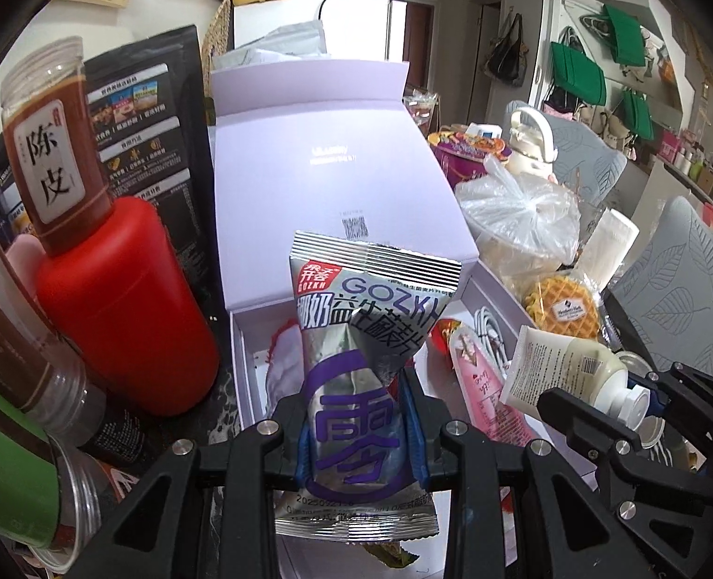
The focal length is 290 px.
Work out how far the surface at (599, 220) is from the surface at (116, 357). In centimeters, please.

48.3

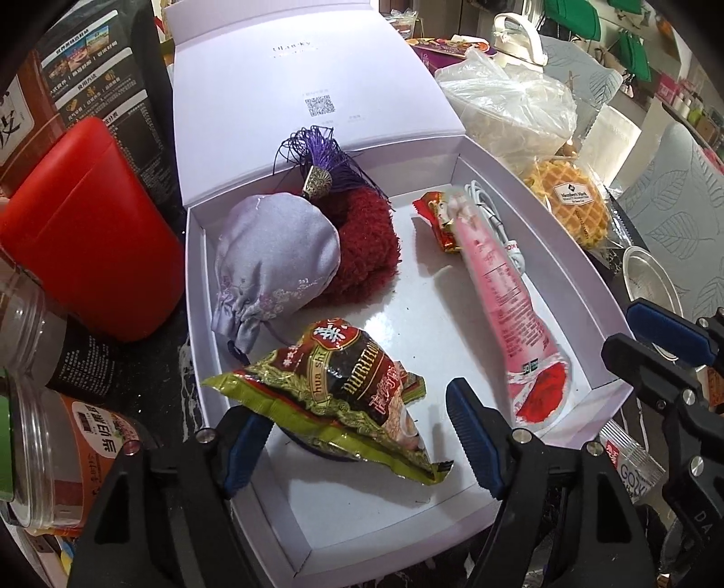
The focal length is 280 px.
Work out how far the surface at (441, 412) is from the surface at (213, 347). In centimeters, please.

12.9

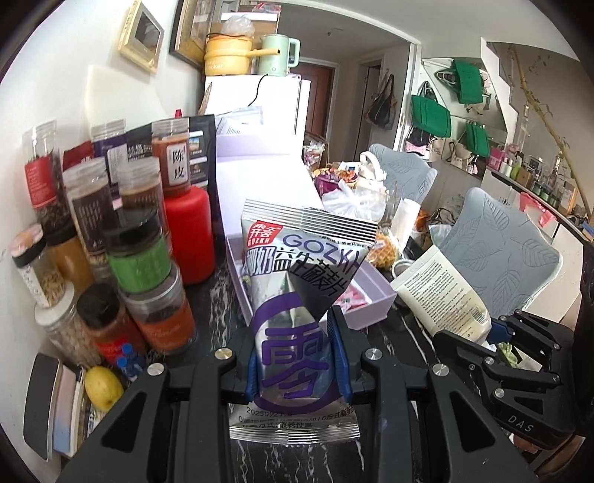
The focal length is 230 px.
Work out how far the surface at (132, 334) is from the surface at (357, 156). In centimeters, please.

333.3

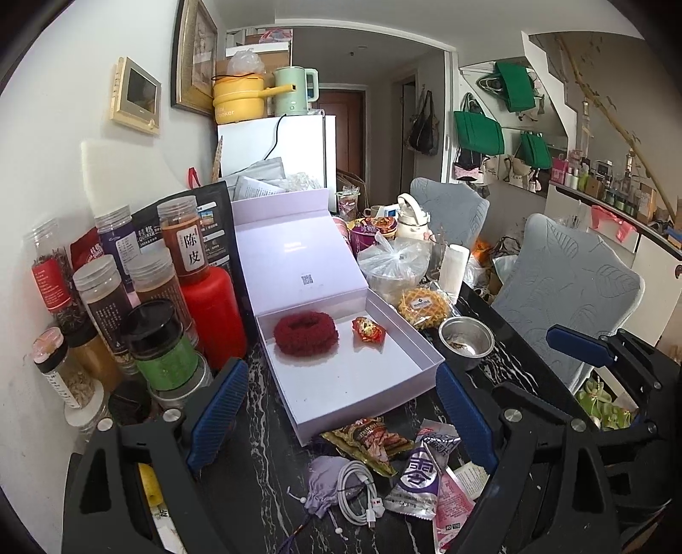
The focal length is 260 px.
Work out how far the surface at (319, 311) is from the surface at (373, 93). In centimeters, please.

384.7

